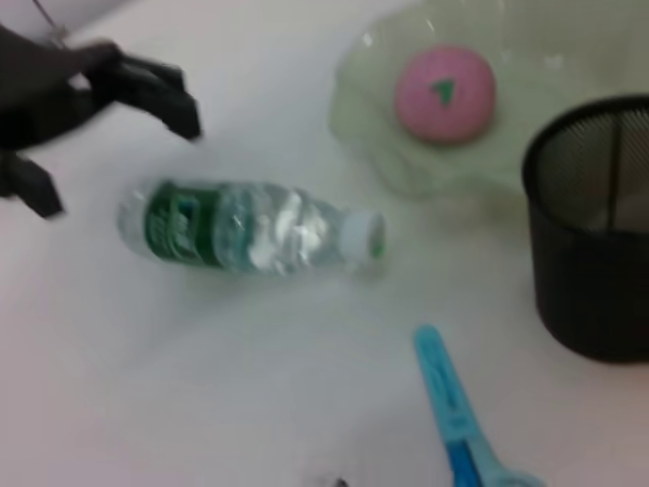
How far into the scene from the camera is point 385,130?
41.2cm

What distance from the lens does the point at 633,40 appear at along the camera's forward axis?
382 mm

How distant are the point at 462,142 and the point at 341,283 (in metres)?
0.128

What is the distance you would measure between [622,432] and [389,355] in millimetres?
118

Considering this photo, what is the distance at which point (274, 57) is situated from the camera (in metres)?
0.569

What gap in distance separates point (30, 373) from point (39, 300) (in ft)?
0.209

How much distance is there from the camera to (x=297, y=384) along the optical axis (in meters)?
0.345

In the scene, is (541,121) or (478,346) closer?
(478,346)

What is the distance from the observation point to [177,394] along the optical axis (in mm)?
365

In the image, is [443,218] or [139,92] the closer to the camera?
[139,92]

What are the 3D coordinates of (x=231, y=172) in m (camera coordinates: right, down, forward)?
(-0.078, -0.056, 0.481)

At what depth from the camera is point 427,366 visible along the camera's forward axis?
0.320 m

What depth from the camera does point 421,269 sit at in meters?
0.368

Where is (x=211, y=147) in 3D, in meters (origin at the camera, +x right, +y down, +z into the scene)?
(-0.100, -0.081, 0.511)

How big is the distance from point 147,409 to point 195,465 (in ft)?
0.171

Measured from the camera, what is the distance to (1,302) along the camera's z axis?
1.527 feet

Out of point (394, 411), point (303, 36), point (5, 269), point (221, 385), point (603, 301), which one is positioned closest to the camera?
point (603, 301)

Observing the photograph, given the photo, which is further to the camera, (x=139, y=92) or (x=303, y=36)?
(x=303, y=36)

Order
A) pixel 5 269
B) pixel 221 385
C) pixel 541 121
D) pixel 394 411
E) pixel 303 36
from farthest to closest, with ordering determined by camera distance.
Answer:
pixel 303 36 → pixel 5 269 → pixel 541 121 → pixel 221 385 → pixel 394 411

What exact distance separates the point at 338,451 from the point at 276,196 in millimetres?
150

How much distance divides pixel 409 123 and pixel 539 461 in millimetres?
225

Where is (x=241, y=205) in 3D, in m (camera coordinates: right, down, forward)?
(-0.054, -0.024, 0.371)

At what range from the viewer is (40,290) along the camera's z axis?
0.461 meters
